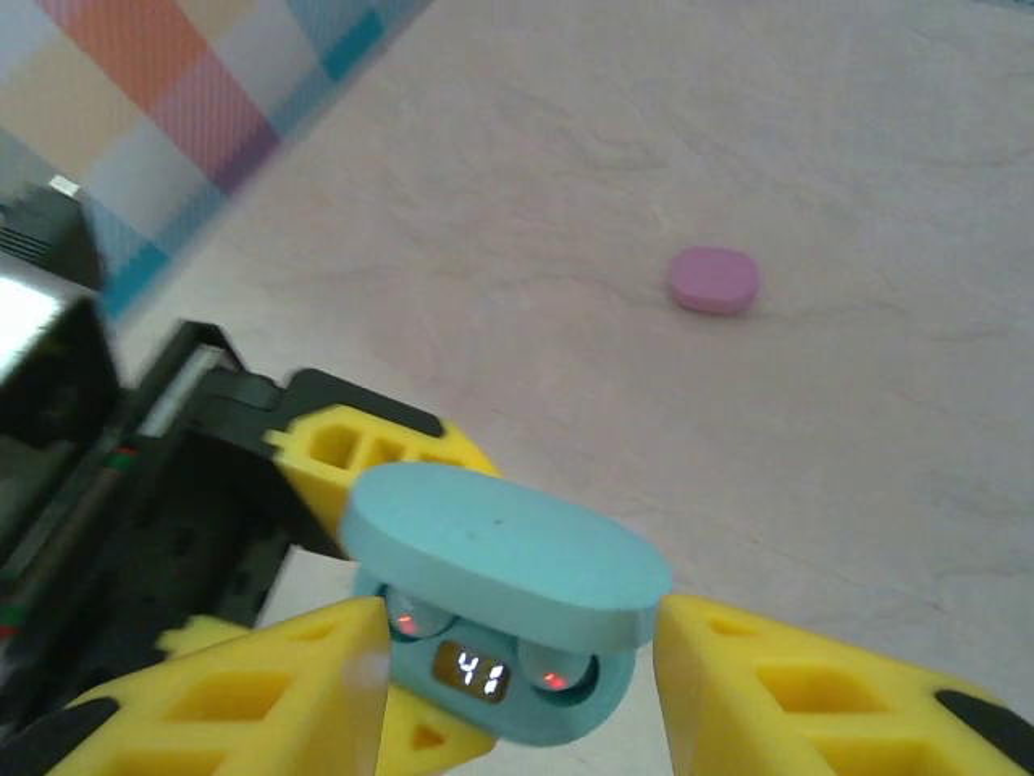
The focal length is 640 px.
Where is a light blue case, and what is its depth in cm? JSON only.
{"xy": [525, 565], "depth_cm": 9.7}
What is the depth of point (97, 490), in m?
0.13
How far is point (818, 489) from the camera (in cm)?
38.0
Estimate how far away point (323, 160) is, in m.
0.59
